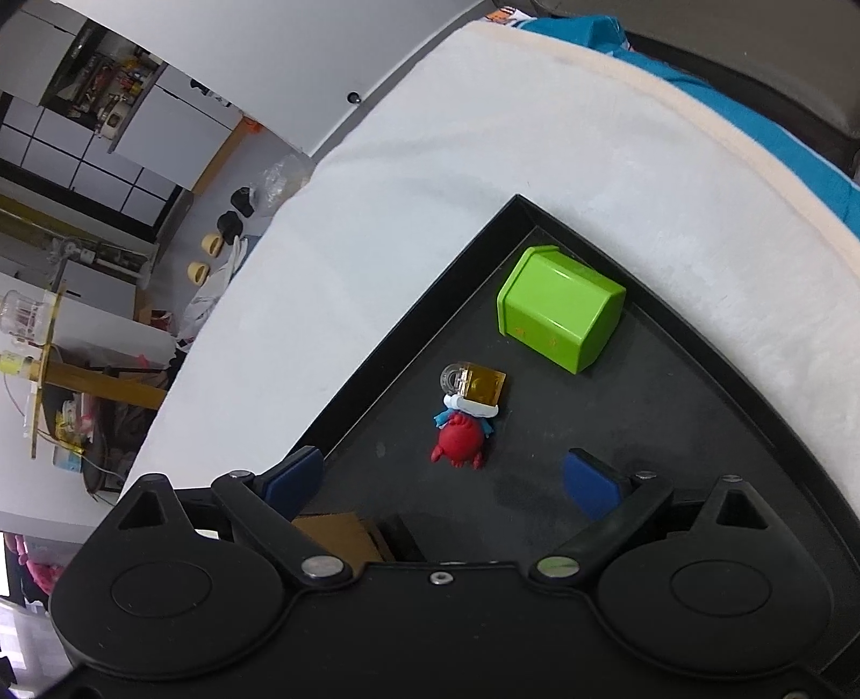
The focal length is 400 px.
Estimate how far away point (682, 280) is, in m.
0.18
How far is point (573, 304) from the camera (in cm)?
16.9
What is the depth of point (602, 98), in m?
0.22
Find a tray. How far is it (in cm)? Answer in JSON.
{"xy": [672, 425], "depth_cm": 16.9}
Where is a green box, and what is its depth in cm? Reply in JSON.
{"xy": [562, 315], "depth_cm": 17.0}
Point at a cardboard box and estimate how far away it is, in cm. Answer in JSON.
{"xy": [344, 538], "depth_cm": 19.9}
